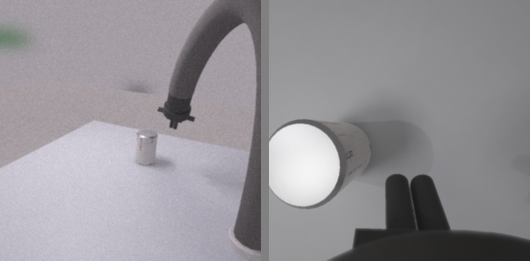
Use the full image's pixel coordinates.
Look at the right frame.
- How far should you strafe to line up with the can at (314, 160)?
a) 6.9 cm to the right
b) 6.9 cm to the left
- b
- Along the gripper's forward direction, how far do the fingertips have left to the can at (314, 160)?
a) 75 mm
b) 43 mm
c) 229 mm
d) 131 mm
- b
